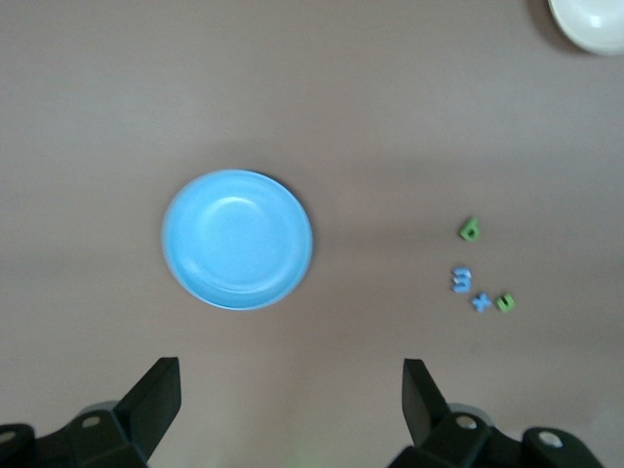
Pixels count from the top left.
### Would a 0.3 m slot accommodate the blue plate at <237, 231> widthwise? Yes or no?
yes

